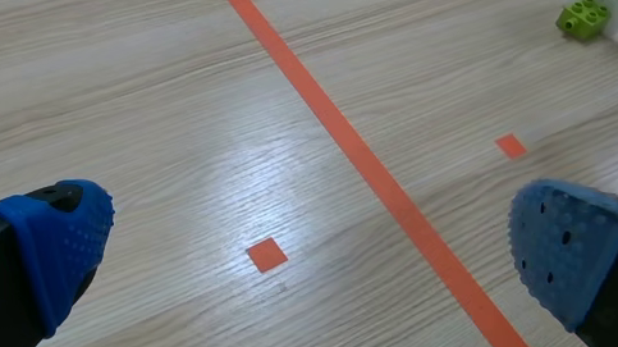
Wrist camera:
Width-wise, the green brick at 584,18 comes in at 39 mm.
